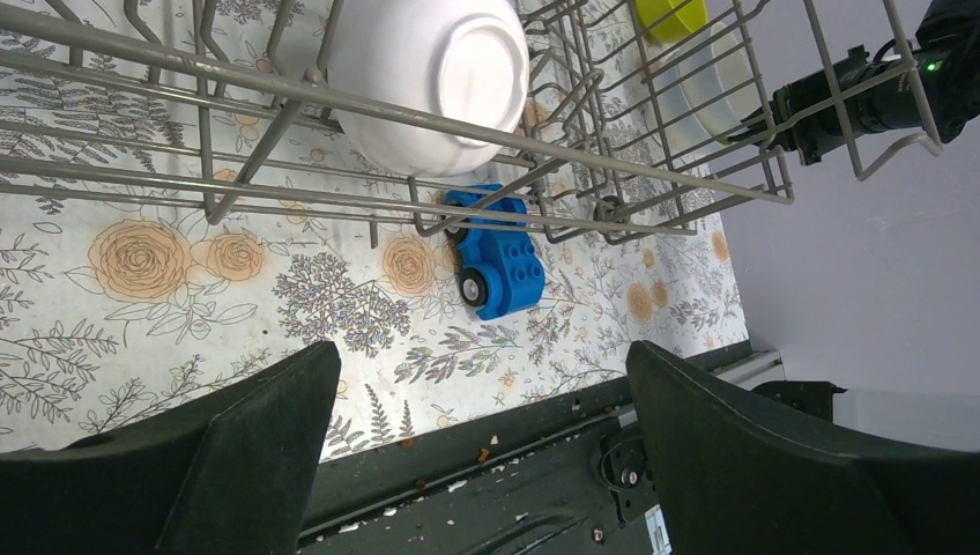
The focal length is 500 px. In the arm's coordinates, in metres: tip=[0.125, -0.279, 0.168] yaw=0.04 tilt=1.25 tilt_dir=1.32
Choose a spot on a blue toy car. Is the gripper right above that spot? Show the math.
Blue toy car: at (497, 249)
Where the gripper would land: (292, 378)
Offset right in the picture ≈ 0.114 m
Offset up in the picture ≈ 0.091 m
Picture right, in the arm's axes = (cos(yaw), sin(yaw)) = (cos(0.04), sin(0.04)) = (0.999, 0.040)
Picture up, in the arm's axes = (-sin(yaw), cos(yaw)) = (-0.040, 0.999)
Move = offset right × picture right + offset up × picture up = 0.114 × (0.999, 0.040) + 0.091 × (-0.040, 0.999) = (0.110, 0.095) m
Goal = tip + move = (0.125, -0.279) + (0.110, 0.095) = (0.235, -0.184) m
Length of the move = √(0.110² + 0.095²) = 0.145 m
Lined up (within 0.02 m)? 0.145 ≥ 0.02, so no
